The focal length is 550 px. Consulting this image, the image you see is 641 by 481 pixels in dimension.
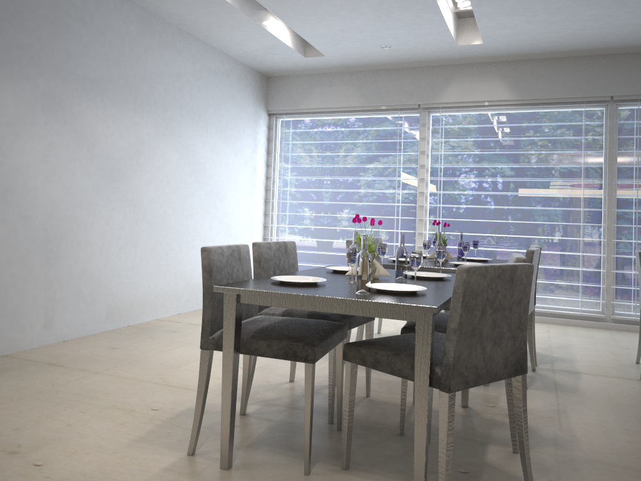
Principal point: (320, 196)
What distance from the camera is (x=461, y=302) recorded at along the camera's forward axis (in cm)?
165

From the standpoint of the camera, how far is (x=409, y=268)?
3211 millimetres

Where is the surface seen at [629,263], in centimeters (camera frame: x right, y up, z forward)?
(283, -61, 508)

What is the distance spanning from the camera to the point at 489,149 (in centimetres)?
550

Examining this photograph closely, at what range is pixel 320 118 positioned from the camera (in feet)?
20.6

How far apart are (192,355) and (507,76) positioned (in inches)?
154

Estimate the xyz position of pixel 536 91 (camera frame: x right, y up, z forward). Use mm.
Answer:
(2064, 1006, 5297)

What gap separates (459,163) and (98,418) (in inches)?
169

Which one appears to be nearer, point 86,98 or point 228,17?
point 86,98

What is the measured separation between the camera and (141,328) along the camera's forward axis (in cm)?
422

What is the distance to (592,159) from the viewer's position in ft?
17.2

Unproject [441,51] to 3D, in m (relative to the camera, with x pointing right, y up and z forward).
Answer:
(1.14, 1.36, 5.20)

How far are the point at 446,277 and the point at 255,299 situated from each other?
37.4 inches

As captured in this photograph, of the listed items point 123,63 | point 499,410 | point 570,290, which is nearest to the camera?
point 499,410

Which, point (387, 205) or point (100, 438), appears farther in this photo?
point (387, 205)

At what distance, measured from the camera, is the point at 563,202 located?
17.4 feet

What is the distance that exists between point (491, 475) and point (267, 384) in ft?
4.31

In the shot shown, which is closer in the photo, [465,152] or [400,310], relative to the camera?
[400,310]

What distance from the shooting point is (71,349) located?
351cm

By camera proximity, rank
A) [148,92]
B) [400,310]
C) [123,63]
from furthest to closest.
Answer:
[148,92]
[123,63]
[400,310]

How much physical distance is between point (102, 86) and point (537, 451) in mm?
3527

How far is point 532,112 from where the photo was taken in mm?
5453

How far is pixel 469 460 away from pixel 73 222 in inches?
115
